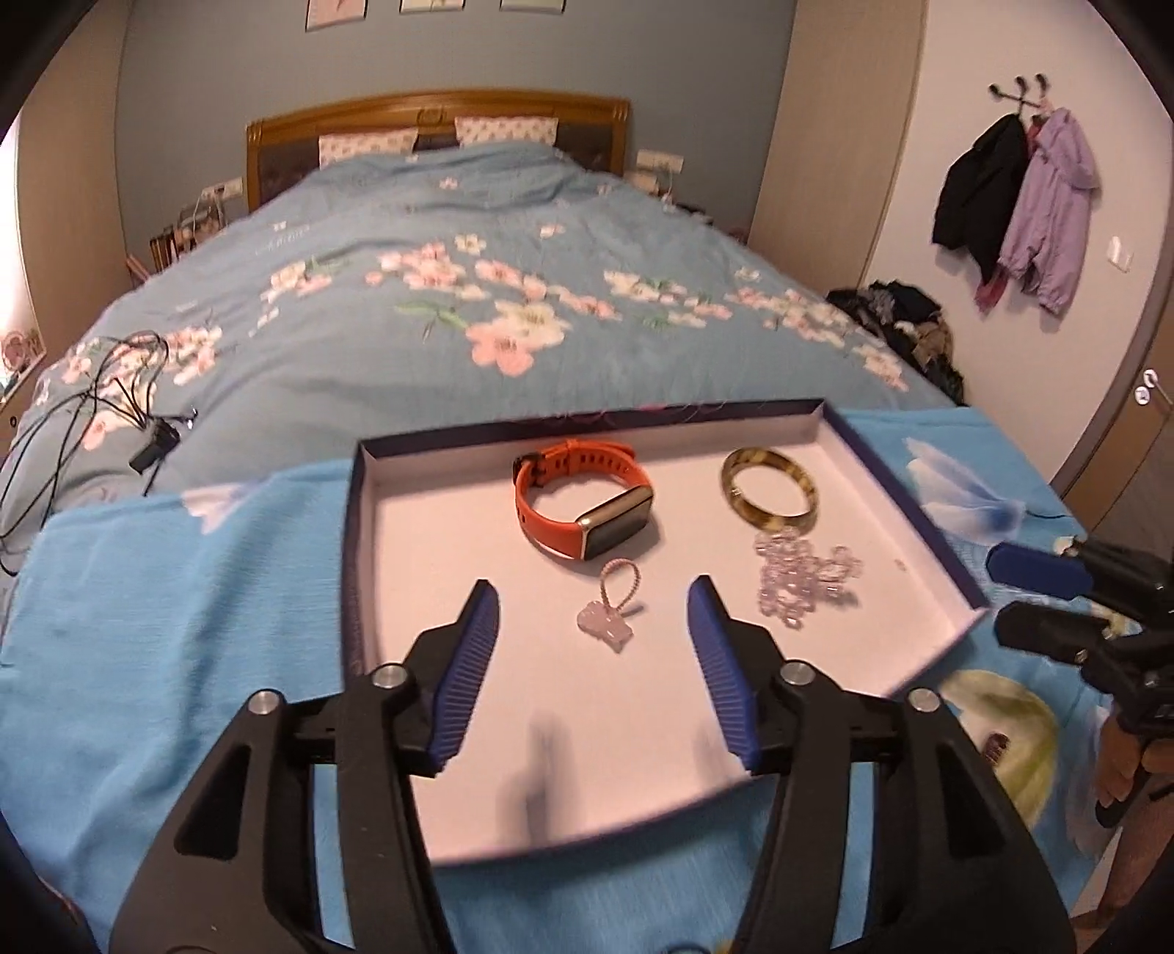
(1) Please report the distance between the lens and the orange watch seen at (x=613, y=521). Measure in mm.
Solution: around 197 mm
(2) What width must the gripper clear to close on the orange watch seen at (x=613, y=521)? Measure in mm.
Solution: around 67 mm
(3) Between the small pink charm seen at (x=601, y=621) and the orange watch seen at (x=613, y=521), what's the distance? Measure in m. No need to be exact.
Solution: around 0.04 m
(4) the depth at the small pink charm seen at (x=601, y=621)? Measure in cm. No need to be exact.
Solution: around 18 cm
